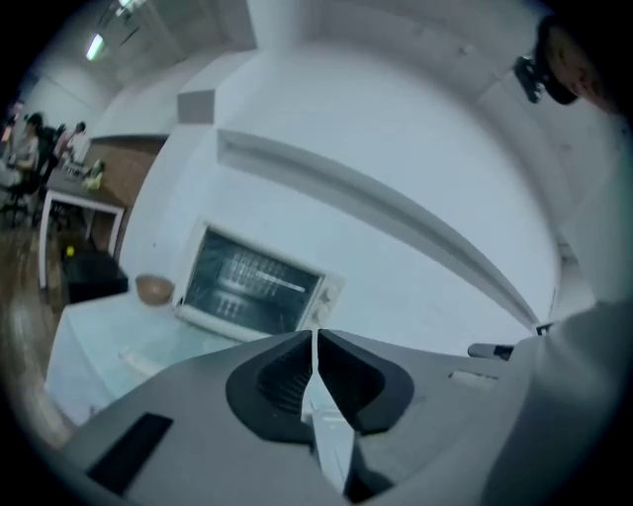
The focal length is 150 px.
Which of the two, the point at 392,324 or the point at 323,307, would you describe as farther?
the point at 392,324

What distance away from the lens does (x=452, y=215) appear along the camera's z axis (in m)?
0.622

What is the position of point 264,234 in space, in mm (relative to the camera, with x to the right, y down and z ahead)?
(-265, -98, 735)

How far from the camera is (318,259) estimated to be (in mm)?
739

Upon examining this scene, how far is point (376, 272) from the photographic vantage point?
0.747 meters

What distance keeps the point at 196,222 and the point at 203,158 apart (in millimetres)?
682

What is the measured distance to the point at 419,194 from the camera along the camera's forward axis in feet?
2.019

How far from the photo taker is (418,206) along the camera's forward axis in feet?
2.053

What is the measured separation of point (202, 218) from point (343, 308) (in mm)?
697

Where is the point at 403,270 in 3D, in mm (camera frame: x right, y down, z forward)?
(475, 91, 754)

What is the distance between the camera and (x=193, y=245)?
11.72 inches

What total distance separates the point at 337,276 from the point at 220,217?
0.720 metres

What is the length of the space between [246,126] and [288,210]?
0.516 metres

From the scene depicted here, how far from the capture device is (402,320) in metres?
0.743

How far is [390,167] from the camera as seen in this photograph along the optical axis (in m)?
0.611

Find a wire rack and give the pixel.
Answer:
[247,279]

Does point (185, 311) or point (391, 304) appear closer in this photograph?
point (185, 311)
